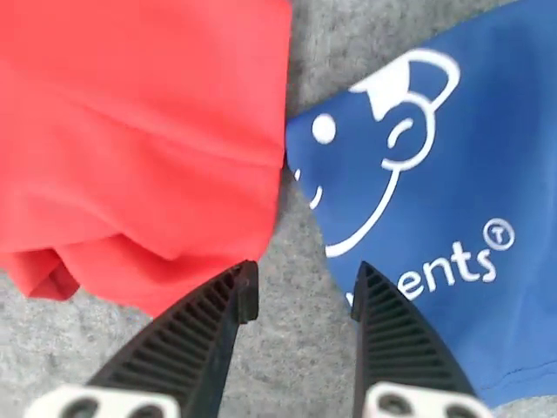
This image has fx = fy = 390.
Along the camera's viewing axis, pixel x=471, y=95 is 0.142m out.
Measured in 3D, the distance from the blue shirt @ x=435, y=173 to pixel x=324, y=85 is 0.060m.
The z-distance from the camera to the blue shirt @ x=435, y=173 is 0.154m.
Relative to the camera, pixel x=150, y=284 sits at a depth of 0.166m.
Along the camera's viewing axis, pixel x=291, y=189 is 0.182m out.
Depth comparison of pixel x=324, y=85 and pixel x=106, y=391: the farther is pixel x=324, y=85.
Relative to the camera, pixel x=69, y=43 sits at a depth of 0.156m.
Seen from the camera, pixel x=390, y=259 lies at a depth of 0.169m.
